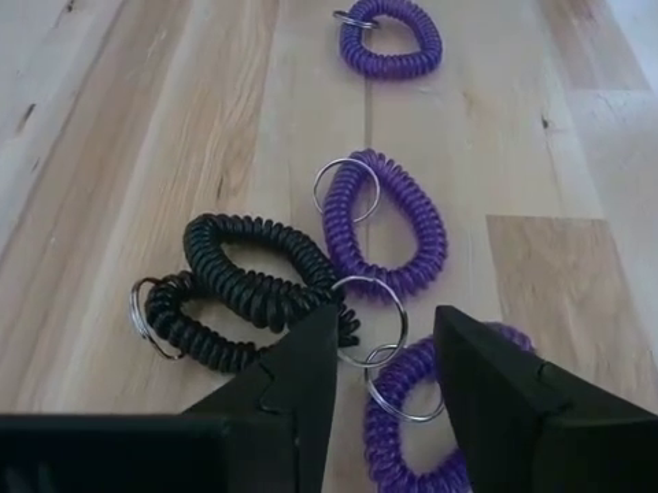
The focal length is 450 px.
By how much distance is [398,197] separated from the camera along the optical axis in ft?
0.512

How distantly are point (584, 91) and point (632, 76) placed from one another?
0.030 meters

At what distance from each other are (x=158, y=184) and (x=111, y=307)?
0.049 m

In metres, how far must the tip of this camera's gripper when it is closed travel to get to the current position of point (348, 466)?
0.040

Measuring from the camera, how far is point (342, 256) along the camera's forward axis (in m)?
0.142

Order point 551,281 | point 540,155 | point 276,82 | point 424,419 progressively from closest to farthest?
1. point 424,419
2. point 551,281
3. point 540,155
4. point 276,82

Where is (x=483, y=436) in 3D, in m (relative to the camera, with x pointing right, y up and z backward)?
(0.027, -0.034, -0.077)

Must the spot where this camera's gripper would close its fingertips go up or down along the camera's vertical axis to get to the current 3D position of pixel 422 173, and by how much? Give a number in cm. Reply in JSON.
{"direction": "up", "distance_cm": 4.8}

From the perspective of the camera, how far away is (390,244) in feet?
0.498

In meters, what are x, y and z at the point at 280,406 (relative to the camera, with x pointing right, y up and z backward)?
(-0.007, -0.022, -0.060)

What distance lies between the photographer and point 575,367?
130 millimetres

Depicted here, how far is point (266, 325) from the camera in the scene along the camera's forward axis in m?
0.124

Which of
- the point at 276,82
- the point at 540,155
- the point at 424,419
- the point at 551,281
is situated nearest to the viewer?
the point at 424,419

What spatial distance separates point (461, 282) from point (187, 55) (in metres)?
0.158

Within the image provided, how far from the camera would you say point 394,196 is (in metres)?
0.158

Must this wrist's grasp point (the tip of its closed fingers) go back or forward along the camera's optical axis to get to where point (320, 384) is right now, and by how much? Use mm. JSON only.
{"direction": "back", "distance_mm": 32}

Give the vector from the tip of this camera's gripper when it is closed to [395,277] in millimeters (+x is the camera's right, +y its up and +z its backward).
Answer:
(6, 11, -29)

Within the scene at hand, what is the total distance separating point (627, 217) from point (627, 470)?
0.147 metres

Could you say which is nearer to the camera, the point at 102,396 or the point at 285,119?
the point at 102,396

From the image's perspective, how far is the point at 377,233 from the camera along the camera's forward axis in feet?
0.504

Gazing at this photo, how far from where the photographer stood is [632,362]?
131 millimetres

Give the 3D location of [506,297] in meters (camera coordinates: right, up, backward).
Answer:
(0.058, -0.017, -0.143)

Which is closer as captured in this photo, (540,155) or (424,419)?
(424,419)

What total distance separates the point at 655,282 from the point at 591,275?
0.022 metres

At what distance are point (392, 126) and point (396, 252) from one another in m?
0.061

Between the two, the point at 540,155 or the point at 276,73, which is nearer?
the point at 540,155

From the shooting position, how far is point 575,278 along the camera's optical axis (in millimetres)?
146
